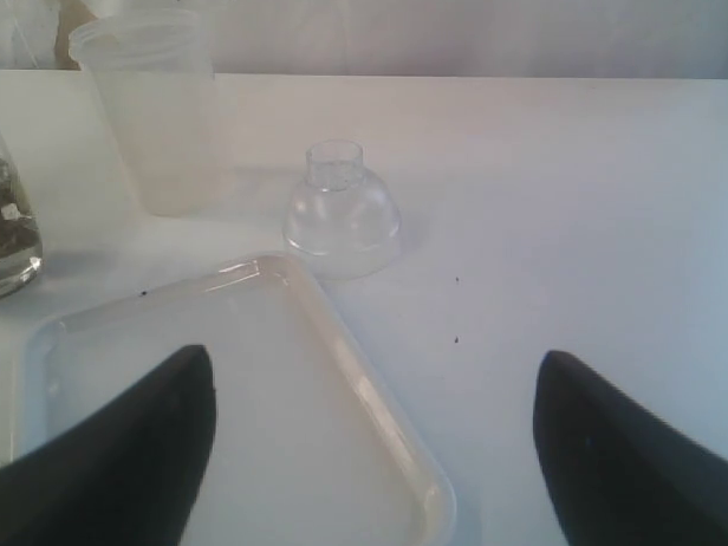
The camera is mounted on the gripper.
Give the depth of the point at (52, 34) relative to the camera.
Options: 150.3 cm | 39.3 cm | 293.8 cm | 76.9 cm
76.9 cm
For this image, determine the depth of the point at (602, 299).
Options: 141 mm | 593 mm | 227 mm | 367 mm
367 mm
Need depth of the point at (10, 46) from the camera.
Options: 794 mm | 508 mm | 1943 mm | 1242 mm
794 mm
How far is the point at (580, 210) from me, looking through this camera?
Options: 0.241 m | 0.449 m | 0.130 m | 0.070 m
0.449 m
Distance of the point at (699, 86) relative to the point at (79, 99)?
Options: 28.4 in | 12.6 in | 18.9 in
28.4 in
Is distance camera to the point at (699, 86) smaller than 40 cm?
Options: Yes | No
No
